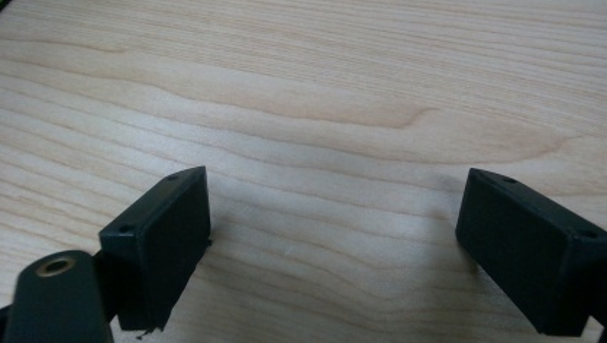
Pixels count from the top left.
Q1. Estimate how far from the lens point (296, 171) is. [centimeters] A rough figure will do. Spell it out.
A1. eleven centimetres

Q2. What's the distance to point (12, 201) from the camera position? [centimeters] A rough figure will do. Spell it out.
A2. eleven centimetres

Q3. Point (103, 61): more than 10 centimetres from the lens or not?
A3. yes

Q4. From where this photo was taken, how far away is point (18, 47)? [centimeters] A rough figure will do. Spell it out.
A4. fourteen centimetres

Q5. I want to know how far point (313, 249) is from the camera. [centimeters] A rough figure will do. Spell it out.
A5. ten centimetres

